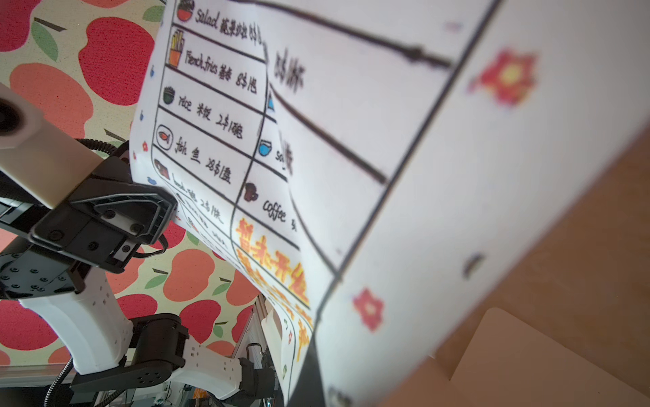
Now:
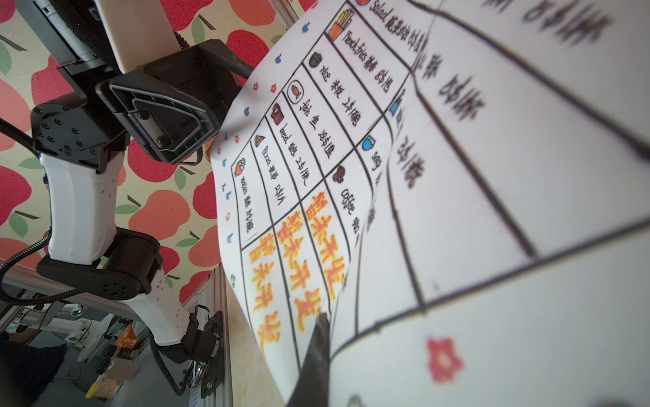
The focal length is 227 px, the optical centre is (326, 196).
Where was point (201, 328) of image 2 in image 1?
[258, 365]
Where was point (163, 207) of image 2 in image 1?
[188, 266]
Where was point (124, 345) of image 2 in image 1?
[201, 395]
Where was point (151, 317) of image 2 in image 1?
[201, 381]
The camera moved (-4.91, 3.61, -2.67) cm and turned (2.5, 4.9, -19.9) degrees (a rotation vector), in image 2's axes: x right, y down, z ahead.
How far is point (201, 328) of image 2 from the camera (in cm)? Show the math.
Same point in image 1: (258, 365)
Lens distortion: small, but non-square pixels can throw off triangulation
Estimated depth ≈ 72.5 cm
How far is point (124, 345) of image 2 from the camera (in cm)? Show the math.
Same point in image 1: (201, 395)
Lens distortion: small, but non-square pixels can throw off triangulation
Estimated depth ≈ 88.9 cm
